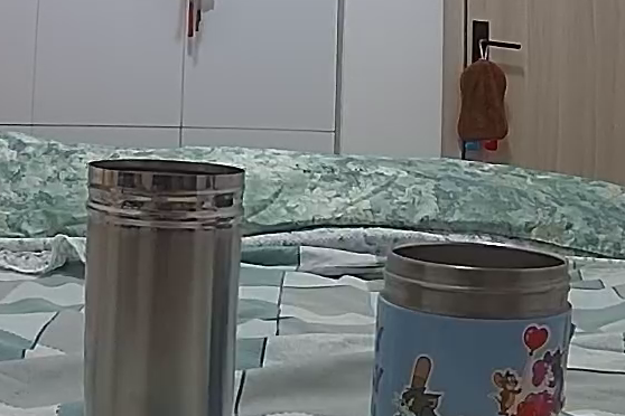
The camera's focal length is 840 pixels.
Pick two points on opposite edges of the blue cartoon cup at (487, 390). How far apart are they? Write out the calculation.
Physical size ≈ 7.8 cm
Opposite edges: (372, 383), (562, 396)
Size in pixels = sqrt((562 - 372)^2 + (396 - 383)^2) = 190 px
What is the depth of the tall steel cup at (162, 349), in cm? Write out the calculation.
Physical size ≈ 6.0 cm
Opposite edges: (83, 346), (234, 352)
Size in pixels = sqrt((234 - 83)^2 + (352 - 346)^2) = 151 px
Depth = focal length * physical size / size in pixels = 840 * 6.0 / 151 = 33.4 cm
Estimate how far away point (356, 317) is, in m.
0.827
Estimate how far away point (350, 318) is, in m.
0.823
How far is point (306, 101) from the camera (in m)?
2.355
